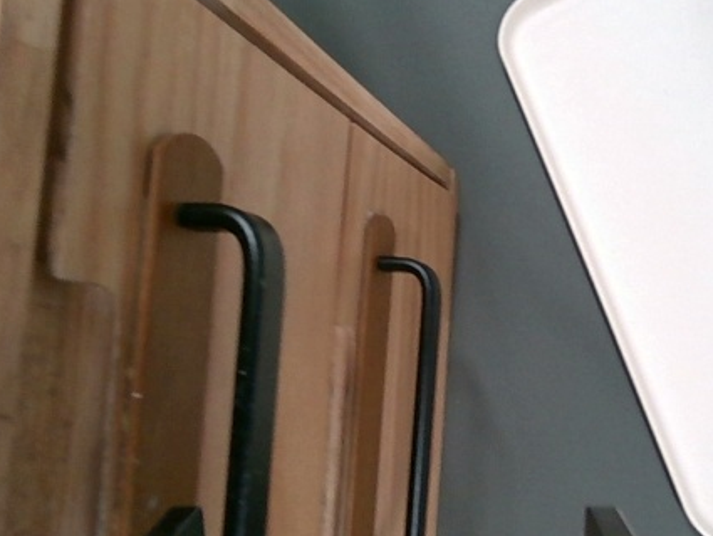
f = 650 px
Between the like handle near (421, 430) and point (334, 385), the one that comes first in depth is point (334, 385).
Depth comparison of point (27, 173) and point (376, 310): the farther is point (376, 310).
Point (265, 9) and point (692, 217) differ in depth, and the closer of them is point (265, 9).
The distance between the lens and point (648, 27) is 408 mm.
